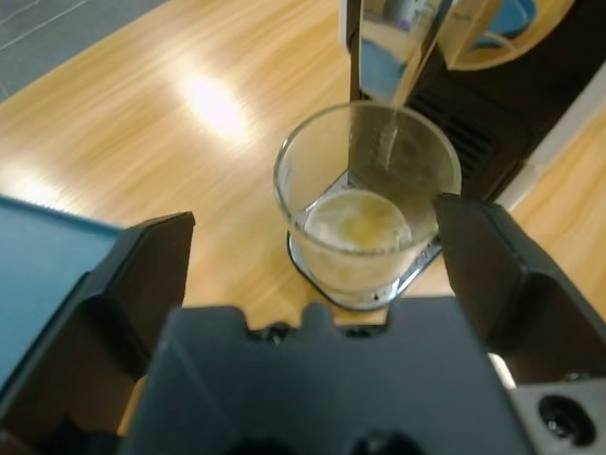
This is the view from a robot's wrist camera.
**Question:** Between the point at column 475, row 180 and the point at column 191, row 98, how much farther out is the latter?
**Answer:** About 16.1cm

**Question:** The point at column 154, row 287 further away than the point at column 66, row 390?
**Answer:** Yes

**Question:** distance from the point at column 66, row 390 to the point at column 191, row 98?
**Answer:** About 28.8cm

